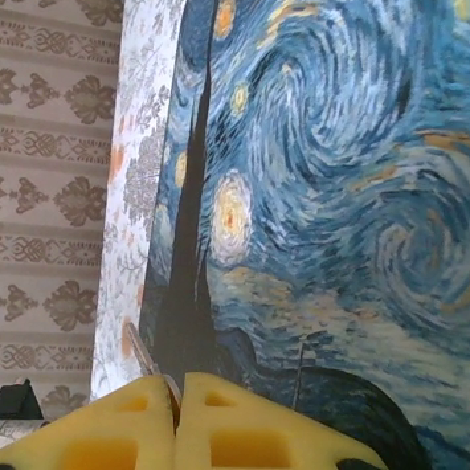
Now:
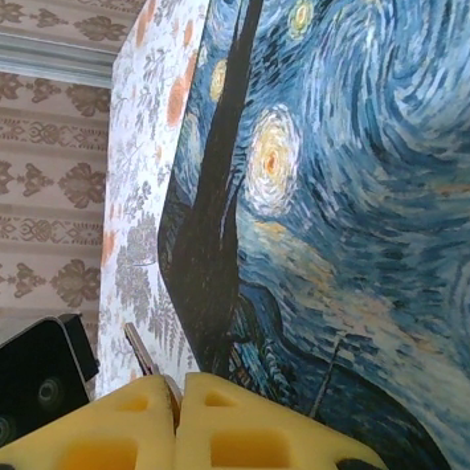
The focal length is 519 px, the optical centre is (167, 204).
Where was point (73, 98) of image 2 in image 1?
[83, 5]
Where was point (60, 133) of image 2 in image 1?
[67, 42]
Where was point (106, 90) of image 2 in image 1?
[118, 1]
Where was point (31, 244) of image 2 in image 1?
[34, 158]
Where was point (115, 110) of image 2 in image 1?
[129, 16]
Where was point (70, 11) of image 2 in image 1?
out of view
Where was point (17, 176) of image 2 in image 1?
[21, 86]
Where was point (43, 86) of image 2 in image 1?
out of view
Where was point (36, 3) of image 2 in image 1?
out of view
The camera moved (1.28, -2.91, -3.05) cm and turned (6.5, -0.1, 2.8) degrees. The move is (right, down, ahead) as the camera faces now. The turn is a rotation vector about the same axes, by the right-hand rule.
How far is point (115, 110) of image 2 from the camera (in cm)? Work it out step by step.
Match in image 1: (129, 16)
Lens distortion: small
Corrected for the turn = (129, 16) rotated by (-6.5, 0.1, -2.8) degrees = (124, 82)
Disparity in y = 82 − 110 = -28 px
Pixels from centre = 82 − 204 = -122 px
Depth = (focal length × move down − pixels from centre × move ahead) / disparity = (519 × (-2.91) − (-122) × (-3.05)) / (-28) = (-1510.29 − 372.1) / (-28) = -1882.39 / (-28) = 67.2 cm
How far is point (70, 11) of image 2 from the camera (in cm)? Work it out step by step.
Match in image 1: out of view, so can't triangulate
Depth ≈ 66.5 cm
